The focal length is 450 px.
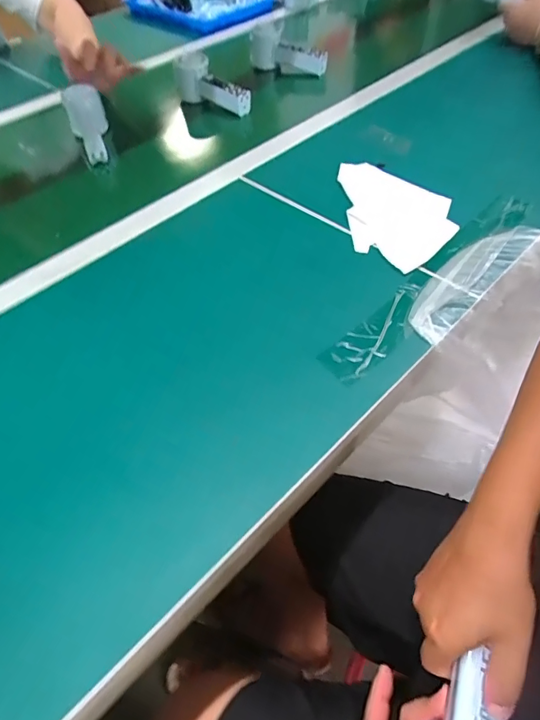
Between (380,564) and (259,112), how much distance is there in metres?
0.94

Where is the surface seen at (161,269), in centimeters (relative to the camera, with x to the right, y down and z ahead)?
(-13.7, -11.4, 56.6)

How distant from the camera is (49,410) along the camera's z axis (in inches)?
20.30

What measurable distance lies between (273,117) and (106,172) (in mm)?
475

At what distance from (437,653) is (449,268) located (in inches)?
13.70

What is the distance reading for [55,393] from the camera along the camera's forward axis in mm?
519

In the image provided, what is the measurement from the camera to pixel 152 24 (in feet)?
3.64

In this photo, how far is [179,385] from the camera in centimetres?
58.9

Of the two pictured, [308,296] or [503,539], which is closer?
[503,539]

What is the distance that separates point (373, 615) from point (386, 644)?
42 mm

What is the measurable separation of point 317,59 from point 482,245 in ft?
1.79

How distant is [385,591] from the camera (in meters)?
0.48

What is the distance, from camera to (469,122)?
0.77 metres

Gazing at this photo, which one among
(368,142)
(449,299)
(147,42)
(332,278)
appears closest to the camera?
(449,299)

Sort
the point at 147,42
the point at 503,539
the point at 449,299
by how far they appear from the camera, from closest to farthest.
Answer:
the point at 503,539 → the point at 449,299 → the point at 147,42

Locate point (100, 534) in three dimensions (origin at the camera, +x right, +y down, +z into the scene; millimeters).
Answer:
(-197, 203, 522)

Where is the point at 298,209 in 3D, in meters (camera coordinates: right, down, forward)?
(0.035, -0.187, 0.559)

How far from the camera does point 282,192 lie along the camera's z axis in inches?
22.60

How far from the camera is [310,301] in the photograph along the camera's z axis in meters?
0.56

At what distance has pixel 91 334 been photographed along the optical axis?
0.54 m

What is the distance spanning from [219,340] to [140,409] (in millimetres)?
135

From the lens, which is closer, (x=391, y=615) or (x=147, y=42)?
(x=391, y=615)

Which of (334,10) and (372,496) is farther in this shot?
(334,10)
